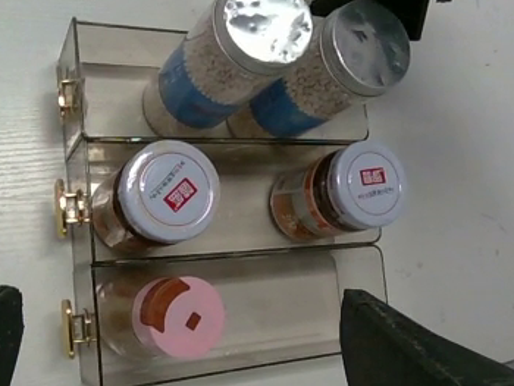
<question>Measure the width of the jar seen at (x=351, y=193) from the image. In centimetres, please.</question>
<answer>roughly 6 centimetres</answer>
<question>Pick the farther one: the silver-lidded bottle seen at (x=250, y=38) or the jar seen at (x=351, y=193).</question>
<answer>the jar</answer>
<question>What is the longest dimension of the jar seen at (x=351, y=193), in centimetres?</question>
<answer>roughly 10 centimetres</answer>
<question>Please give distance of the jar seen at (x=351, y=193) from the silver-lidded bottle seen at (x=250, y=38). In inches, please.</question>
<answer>roughly 5 inches</answer>
